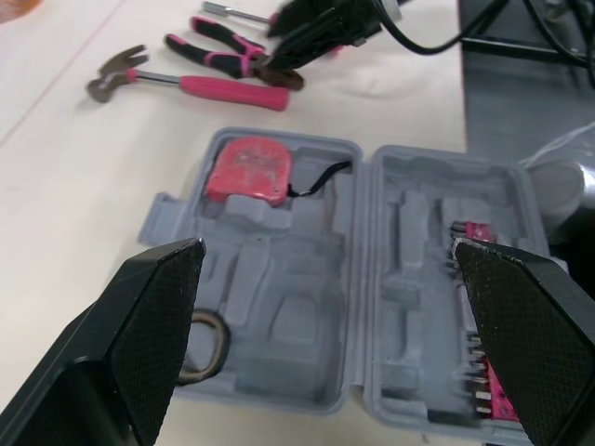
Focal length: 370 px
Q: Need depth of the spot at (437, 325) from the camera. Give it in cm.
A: 22.8 centimeters
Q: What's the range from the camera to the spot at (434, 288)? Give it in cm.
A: 24.0 centimeters
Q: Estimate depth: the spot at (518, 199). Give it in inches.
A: 10.9 inches
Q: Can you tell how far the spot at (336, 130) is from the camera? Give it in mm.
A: 326 millimeters
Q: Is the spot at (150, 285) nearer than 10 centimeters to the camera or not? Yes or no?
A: yes
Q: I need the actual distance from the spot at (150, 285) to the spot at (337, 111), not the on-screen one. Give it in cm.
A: 30.0 centimeters
